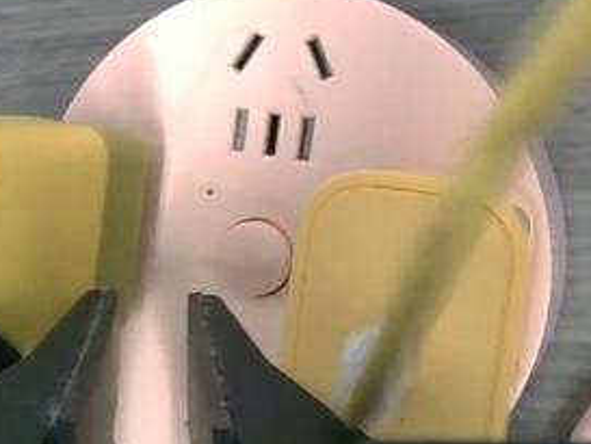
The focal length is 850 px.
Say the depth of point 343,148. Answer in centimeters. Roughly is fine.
That's 15cm.

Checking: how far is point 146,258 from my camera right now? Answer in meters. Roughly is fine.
I'd estimate 0.16m.

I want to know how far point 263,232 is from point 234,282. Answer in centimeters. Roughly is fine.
They're about 1cm apart.

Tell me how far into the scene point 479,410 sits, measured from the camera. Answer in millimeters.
Looks like 128mm.

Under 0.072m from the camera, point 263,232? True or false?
false

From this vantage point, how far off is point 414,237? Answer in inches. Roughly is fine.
It's 5in away.

